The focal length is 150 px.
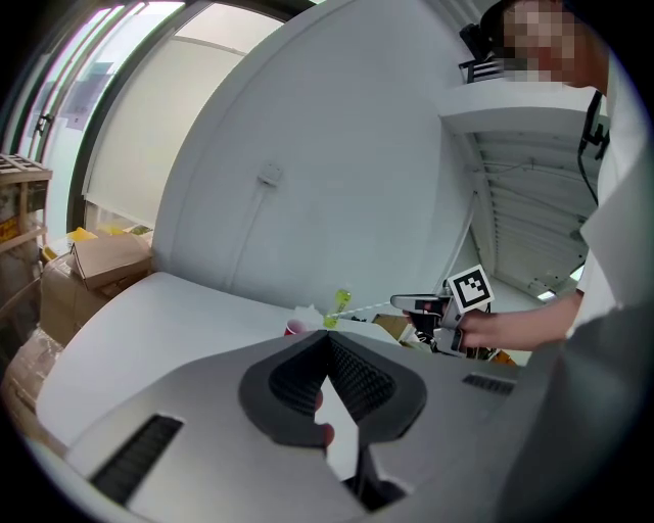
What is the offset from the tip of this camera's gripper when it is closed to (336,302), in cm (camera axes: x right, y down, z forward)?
(3.0, 12.4, 51.9)

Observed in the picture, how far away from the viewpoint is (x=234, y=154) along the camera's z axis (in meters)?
0.469

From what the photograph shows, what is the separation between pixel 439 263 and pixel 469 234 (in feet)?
4.703

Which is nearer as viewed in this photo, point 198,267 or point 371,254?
point 198,267

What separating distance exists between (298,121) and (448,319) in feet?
2.682

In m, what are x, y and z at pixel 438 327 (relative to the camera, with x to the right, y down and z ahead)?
(0.235, 0.142, 0.270)

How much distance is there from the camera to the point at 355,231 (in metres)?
0.809

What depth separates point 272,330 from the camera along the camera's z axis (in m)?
0.492

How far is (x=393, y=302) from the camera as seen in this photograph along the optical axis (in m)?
0.315

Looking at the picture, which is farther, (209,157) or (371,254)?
(371,254)

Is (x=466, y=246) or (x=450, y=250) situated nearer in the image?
(x=450, y=250)

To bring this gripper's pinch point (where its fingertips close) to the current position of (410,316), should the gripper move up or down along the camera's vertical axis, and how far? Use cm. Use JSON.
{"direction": "down", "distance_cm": 7.1}

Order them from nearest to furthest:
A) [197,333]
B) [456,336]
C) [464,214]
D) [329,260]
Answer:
[456,336], [197,333], [329,260], [464,214]

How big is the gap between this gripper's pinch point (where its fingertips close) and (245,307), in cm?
54.6

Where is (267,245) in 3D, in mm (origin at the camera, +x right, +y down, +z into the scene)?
(-263, -64, 646)

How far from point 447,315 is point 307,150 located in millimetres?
728

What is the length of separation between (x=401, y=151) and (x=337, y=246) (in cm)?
70.2

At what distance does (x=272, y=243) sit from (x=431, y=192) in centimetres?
119.2

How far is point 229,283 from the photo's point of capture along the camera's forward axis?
24.55 inches

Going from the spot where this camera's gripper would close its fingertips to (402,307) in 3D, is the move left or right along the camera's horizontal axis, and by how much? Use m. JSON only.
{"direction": "right", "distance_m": 0.148}

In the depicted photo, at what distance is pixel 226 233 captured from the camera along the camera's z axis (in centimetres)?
55.7

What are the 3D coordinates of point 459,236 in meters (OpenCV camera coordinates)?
(1.583, -0.288, 1.514)

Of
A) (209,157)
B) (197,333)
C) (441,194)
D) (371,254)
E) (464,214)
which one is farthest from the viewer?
(464,214)

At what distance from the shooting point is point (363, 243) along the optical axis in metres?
0.861

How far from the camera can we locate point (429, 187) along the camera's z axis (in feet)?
3.197

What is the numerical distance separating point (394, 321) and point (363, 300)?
57.2 centimetres

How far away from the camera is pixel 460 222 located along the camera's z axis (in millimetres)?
1420
